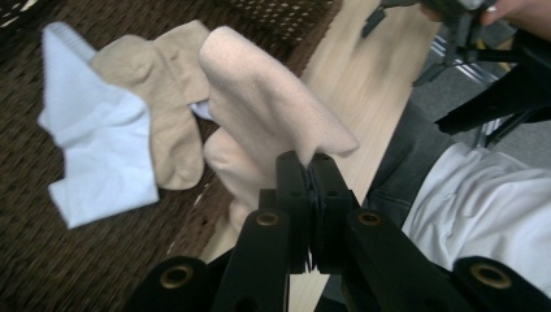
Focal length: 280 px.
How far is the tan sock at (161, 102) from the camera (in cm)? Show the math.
Physical size: about 15.6 cm
Edges: (148, 40), (180, 188)
Size in the image = sqrt((180 - 148)^2 + (188 - 40)^2) = 151 px
Depth = focal length * physical size / size in the image = 280 * 15.6 / 151 = 28.9 cm
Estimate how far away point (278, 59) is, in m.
0.352
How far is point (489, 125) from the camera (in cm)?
124.6
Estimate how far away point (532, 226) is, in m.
0.351
